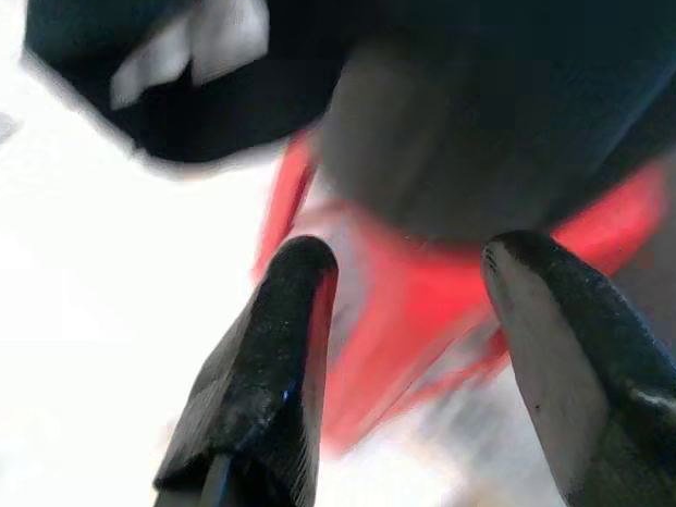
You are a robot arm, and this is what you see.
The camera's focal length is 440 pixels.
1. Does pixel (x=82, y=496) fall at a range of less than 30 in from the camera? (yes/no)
Yes.
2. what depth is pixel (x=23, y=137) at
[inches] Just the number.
32.5
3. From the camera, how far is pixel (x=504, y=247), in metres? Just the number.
0.091
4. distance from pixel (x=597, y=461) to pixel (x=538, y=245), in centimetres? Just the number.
3.7
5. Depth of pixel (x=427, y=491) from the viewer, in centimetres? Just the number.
64.3
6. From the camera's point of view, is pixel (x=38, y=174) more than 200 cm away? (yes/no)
No.
